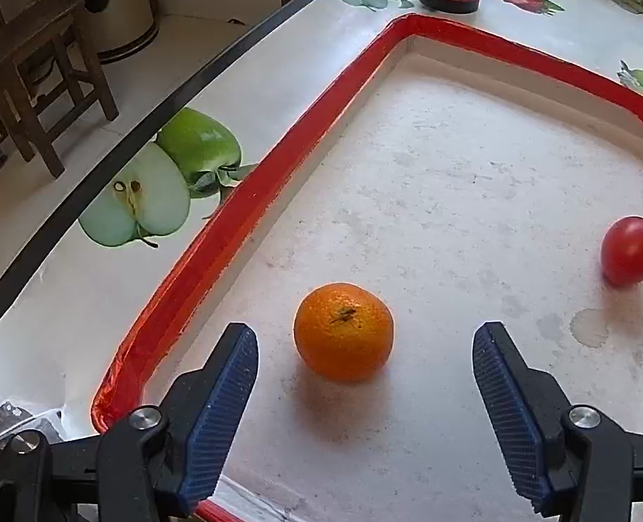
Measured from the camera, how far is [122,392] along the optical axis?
0.450 feet

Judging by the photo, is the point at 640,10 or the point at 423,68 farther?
the point at 640,10

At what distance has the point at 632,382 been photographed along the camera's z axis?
152 mm

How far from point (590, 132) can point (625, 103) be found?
35 mm

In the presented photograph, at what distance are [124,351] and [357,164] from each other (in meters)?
0.145

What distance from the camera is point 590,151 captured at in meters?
0.227

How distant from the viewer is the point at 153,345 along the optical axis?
0.151 metres

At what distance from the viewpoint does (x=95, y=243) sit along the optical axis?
182 millimetres

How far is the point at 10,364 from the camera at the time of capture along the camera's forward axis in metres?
0.146

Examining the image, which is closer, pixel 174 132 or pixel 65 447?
pixel 65 447

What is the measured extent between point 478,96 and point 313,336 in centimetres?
19.8

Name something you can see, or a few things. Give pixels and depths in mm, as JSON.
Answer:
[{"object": "red-rimmed white tray", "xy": [258, 206], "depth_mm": 188}, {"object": "orange", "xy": [344, 332], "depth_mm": 142}, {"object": "wooden stool", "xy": [28, 36], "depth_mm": 972}, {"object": "tomato", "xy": [630, 251], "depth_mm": 160}]

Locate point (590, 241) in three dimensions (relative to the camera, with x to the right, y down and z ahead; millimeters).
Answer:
(135, -7, 192)

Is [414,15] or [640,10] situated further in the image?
[640,10]

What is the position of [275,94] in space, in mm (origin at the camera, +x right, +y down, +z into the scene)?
(-29, -97, 244)

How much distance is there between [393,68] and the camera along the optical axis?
0.878 feet

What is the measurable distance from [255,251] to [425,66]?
0.584 feet

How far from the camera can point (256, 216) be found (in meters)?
0.189
